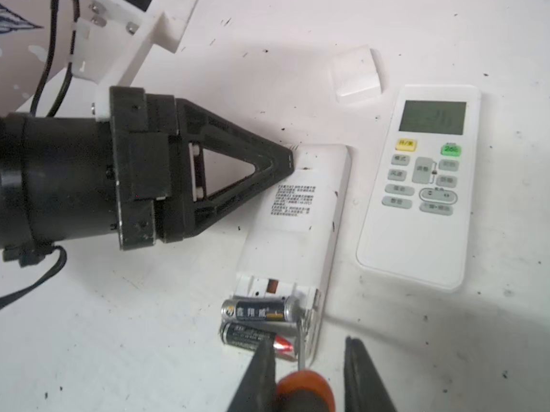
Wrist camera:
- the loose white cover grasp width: 37 millimetres
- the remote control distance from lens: 195 millimetres
